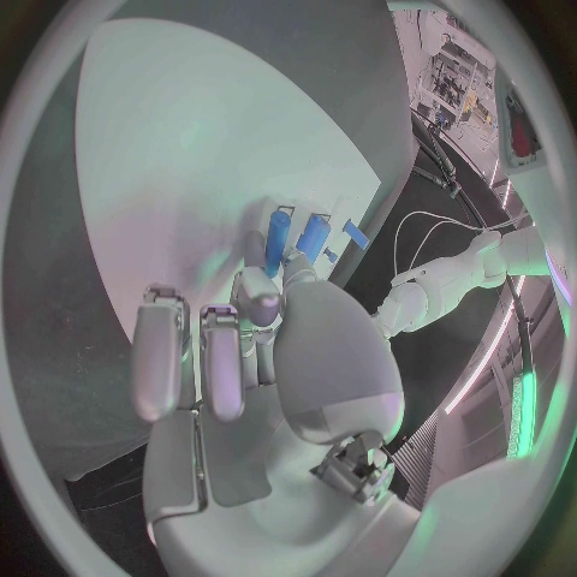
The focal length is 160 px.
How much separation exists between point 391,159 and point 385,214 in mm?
293

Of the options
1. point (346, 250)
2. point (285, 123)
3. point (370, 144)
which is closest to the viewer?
point (285, 123)

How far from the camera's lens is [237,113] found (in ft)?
0.21

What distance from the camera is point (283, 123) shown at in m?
0.08

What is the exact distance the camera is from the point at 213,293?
132 millimetres

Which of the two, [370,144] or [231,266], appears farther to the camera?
[370,144]

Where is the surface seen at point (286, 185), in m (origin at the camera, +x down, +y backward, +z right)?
(-0.065, -0.119, 0.003)

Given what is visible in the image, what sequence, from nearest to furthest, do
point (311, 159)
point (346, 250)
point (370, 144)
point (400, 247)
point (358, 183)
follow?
point (311, 159) → point (370, 144) → point (358, 183) → point (346, 250) → point (400, 247)

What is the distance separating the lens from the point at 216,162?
0.07 metres

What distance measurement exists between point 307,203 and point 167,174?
0.400 ft

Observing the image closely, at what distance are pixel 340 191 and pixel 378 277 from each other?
0.56 meters

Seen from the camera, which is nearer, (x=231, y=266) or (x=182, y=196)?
(x=182, y=196)

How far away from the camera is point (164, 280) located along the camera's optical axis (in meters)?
0.09

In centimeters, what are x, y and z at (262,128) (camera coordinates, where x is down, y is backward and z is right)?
(-7.6, -7.8, -1.2)

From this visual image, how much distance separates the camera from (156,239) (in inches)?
2.87

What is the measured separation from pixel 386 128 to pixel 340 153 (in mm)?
131

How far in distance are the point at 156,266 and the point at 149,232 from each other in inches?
0.76

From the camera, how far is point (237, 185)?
0.298 ft

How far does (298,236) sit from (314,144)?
7.3 centimetres

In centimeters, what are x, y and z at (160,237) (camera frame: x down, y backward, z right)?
(-2.2, -7.4, -6.8)

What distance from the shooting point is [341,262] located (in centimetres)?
41.6

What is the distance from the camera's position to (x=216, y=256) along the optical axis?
0.366 ft

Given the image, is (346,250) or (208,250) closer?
(208,250)
